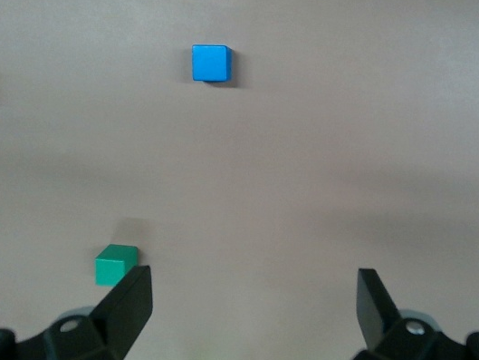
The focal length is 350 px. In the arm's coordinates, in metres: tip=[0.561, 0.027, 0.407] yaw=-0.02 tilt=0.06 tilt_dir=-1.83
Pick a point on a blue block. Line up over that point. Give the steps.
Blue block: at (211, 59)
Where the gripper would land: (275, 143)
Gap right in the picture ≈ -0.088 m
Gap up in the picture ≈ 0.128 m
Picture right, in the arm's axes = (cos(yaw), sin(yaw)) = (cos(-0.02), sin(-0.02)) = (1.000, -0.020)
Picture up, in the arm's axes = (-sin(yaw), cos(yaw)) = (0.020, 1.000)
Move = gap right × picture right + gap up × picture up = -0.088 × (1.000, -0.020) + 0.128 × (0.020, 1.000) = (-0.085, 0.130) m
New position = tip + move = (0.561, 0.027) + (-0.085, 0.130) = (0.476, 0.157) m
Length of the move = √((-0.085)² + 0.130²) = 0.155 m
Already lined up (within 0.02 m)? 0.155 ≥ 0.02, so no
